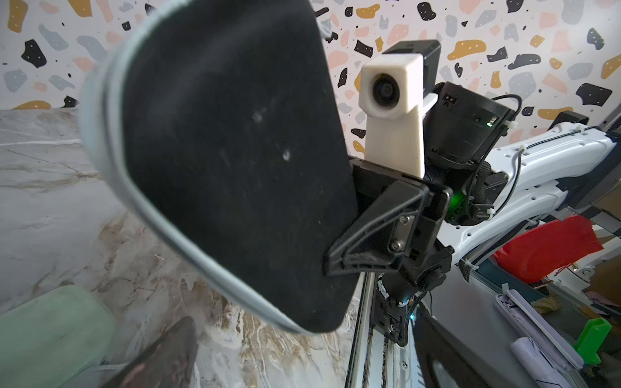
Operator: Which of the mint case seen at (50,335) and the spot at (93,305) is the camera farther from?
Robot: spot at (93,305)
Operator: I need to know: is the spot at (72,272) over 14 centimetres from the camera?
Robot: yep
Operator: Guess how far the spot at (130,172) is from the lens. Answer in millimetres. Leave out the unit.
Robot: 48
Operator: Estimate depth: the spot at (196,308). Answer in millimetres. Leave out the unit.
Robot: 286
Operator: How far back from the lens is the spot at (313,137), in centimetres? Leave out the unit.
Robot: 9.4
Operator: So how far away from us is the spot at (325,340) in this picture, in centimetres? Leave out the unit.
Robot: 33.1
